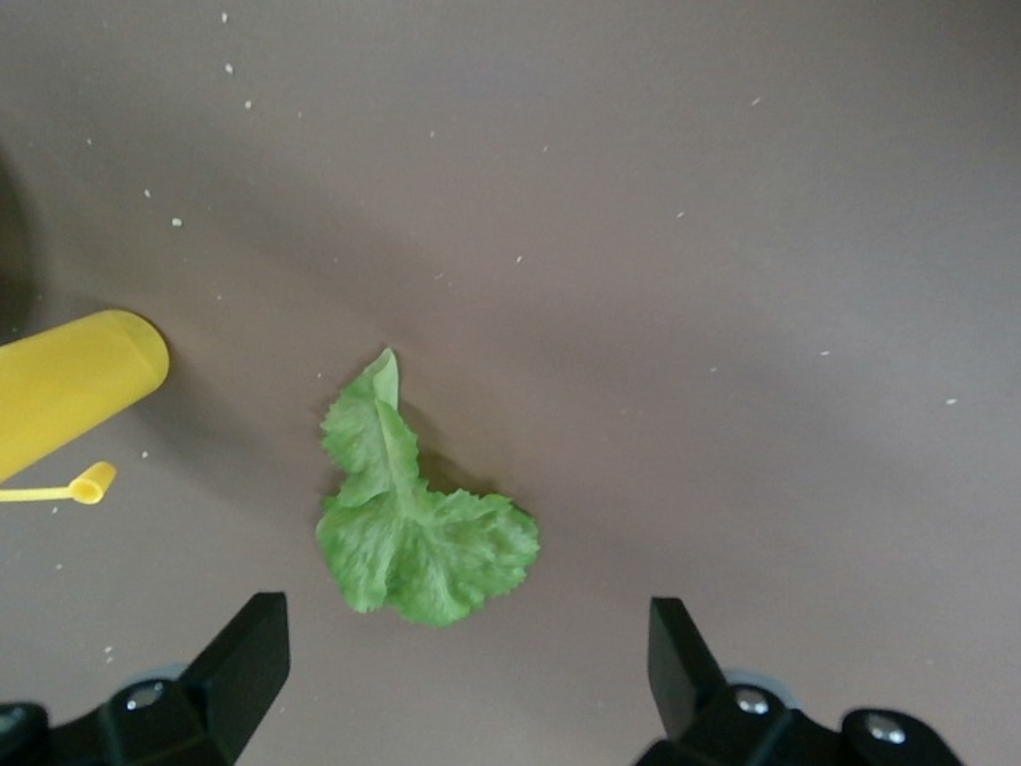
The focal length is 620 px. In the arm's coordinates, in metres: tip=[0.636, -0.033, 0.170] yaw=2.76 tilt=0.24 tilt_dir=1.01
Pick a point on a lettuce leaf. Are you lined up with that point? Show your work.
Lettuce leaf: at (423, 551)
Where the gripper would land: (504, 388)
Offset right in the picture ≈ -0.047 m
Offset up in the picture ≈ -0.098 m
Picture right, in the arm's axes = (cos(yaw), sin(yaw)) = (cos(2.76), sin(2.76)) = (-0.928, 0.372)
Picture up, in the arm's axes = (-sin(yaw), cos(yaw)) = (-0.372, -0.928)
Move = offset right * picture right + offset up * picture up = -0.047 * (-0.928, 0.372) + (-0.098) * (-0.372, -0.928) = (0.080, 0.073) m
Goal = tip + move = (0.636, -0.033) + (0.080, 0.073) = (0.716, 0.040) m
Length of the move = sqrt(0.080^2 + 0.073^2) = 0.108 m
Lined up (within 0.02 m)? 0.108 >= 0.02, so no
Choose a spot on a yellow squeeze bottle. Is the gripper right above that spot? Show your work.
Yellow squeeze bottle: at (69, 375)
Where the gripper would land: (504, 388)
Offset right in the picture ≈ -0.185 m
Offset up in the picture ≈ 0.027 m
Picture right, in the arm's axes = (cos(yaw), sin(yaw)) = (cos(2.76), sin(2.76)) = (-0.928, 0.372)
Picture up, in the arm's axes = (-sin(yaw), cos(yaw)) = (-0.372, -0.928)
Move = offset right * picture right + offset up * picture up = -0.185 * (-0.928, 0.372) + 0.027 * (-0.372, -0.928) = (0.162, -0.094) m
Goal = tip + move = (0.636, -0.033) + (0.162, -0.094) = (0.798, -0.127) m
Length of the move = sqrt(0.162^2 + (-0.094)^2) = 0.187 m
Lined up (within 0.02 m)? 0.187 >= 0.02, so no
